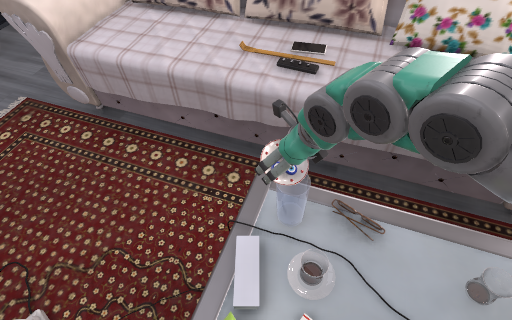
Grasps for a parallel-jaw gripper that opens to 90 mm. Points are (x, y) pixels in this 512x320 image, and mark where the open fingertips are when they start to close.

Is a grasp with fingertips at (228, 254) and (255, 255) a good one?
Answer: No

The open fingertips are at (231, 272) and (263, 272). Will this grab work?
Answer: Yes

